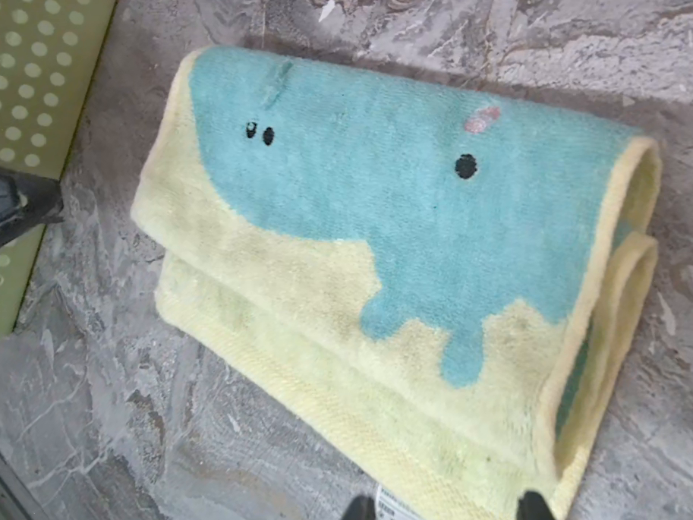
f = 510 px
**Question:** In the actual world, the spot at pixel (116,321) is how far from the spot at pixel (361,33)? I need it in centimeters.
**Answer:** 23.4

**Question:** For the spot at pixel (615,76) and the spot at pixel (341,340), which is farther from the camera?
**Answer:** spot at pixel (341,340)

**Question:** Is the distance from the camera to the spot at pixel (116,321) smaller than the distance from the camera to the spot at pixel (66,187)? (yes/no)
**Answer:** yes

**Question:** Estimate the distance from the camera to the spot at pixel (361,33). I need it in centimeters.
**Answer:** 25.2

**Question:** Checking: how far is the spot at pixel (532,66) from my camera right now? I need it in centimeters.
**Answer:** 18.9

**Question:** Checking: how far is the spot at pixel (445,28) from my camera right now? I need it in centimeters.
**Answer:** 21.9

